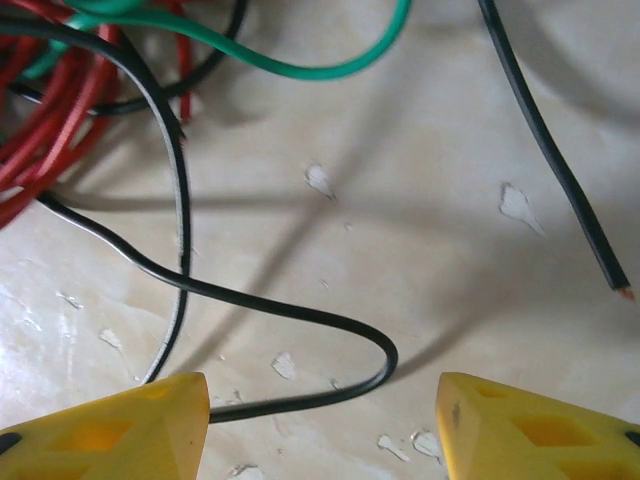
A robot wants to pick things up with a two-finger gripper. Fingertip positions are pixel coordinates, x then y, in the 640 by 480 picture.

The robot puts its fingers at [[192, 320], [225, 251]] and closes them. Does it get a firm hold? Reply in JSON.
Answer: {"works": true}

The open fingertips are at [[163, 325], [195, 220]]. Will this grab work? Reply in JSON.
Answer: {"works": true}

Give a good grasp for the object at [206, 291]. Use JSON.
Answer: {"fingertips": [[174, 336], [205, 217]]}

